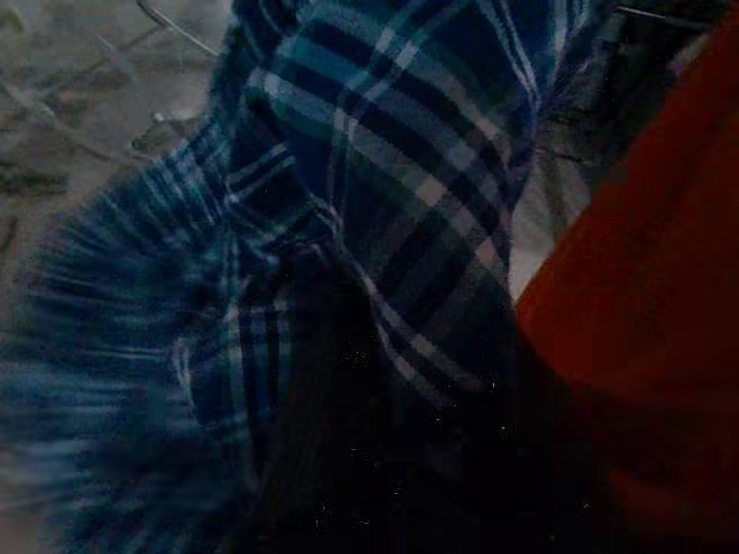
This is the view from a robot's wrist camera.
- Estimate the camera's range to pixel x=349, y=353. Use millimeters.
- ~61mm
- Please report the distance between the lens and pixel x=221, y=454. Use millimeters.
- ~91mm
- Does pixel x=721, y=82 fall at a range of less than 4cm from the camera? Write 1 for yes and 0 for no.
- 0
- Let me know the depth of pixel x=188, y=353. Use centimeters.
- ~10.1cm
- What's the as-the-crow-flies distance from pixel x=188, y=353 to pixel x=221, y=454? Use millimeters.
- ~23mm
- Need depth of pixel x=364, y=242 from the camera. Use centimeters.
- ~6.2cm
